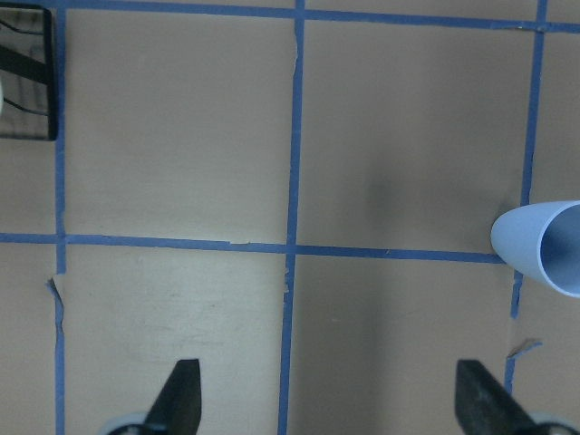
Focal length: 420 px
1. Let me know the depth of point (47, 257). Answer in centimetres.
The range from the camera to point (47, 257) is 43.9 centimetres.
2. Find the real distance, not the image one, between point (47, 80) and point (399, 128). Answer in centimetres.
Between point (47, 80) and point (399, 128), the distance is 35.4 centimetres.
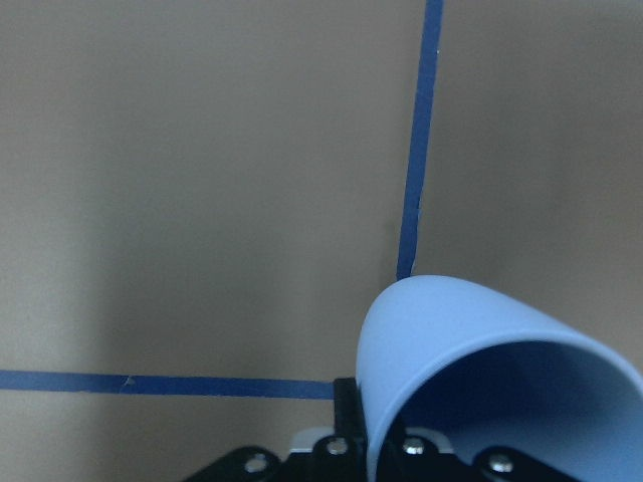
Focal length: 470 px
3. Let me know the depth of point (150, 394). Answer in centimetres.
The range from the camera to point (150, 394) is 23.0 centimetres.
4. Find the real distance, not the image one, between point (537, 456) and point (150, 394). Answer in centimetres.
Between point (537, 456) and point (150, 394), the distance is 17.4 centimetres.
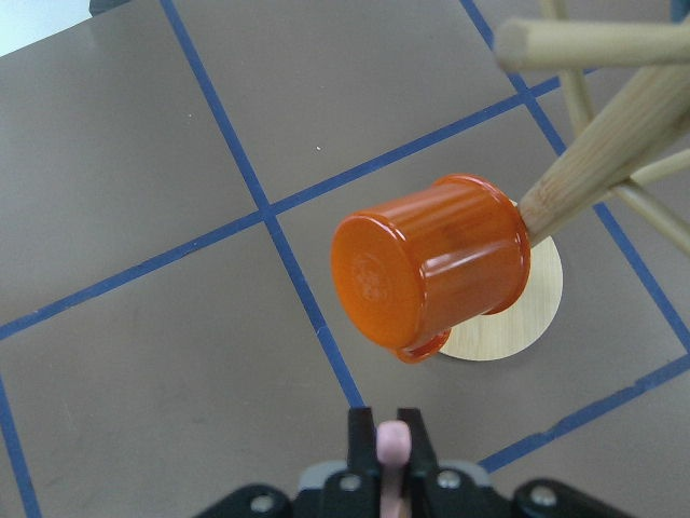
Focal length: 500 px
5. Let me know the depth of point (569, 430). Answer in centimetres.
The range from the camera to point (569, 430) is 35.2 centimetres.
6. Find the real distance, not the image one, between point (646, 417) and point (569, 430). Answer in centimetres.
Between point (646, 417) and point (569, 430), the distance is 5.5 centimetres.
